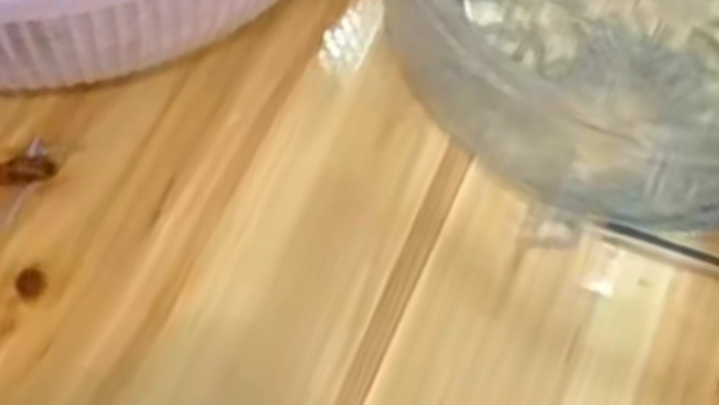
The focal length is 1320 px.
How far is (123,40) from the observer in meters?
0.385

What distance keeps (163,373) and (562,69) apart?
0.540 feet

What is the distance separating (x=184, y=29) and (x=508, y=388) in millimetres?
142

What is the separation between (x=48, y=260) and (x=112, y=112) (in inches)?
2.17

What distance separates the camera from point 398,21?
17.64 inches

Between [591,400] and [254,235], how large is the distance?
114mm

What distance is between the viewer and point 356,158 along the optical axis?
0.425 metres

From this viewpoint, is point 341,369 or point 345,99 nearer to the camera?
point 341,369

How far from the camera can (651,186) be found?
0.414 m

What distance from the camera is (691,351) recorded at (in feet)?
1.281

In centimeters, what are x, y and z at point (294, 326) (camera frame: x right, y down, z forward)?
(-1.9, 3.7, 39.4)

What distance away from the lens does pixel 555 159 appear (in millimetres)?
422

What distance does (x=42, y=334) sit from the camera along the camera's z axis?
0.390 m

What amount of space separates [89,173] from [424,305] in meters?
0.114

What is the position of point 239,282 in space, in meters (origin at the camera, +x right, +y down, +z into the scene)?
(-0.036, 0.024, 0.401)

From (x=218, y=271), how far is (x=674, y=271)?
139mm

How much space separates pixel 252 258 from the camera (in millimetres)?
406

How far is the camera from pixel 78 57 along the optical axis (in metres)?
0.391

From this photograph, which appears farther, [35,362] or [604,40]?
[604,40]

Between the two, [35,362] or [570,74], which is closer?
[35,362]

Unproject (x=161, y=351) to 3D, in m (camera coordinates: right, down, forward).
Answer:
(-0.057, 0.043, 0.389)
